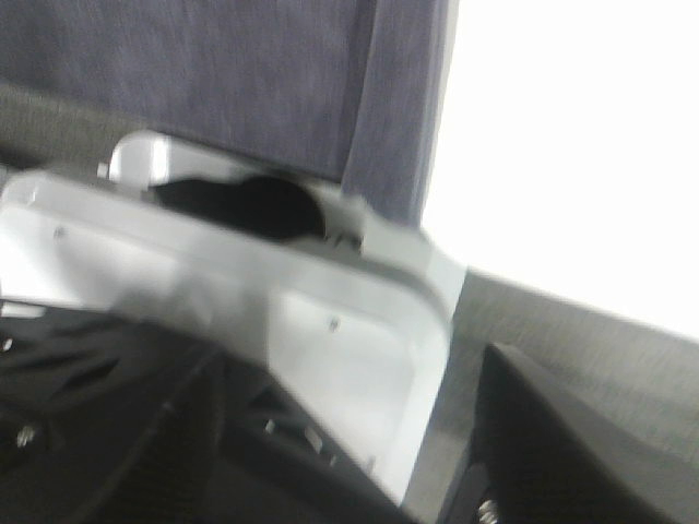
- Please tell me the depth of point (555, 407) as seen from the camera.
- 90 millimetres
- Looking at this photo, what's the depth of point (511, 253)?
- 238 millimetres
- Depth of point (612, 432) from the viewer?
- 83 millimetres
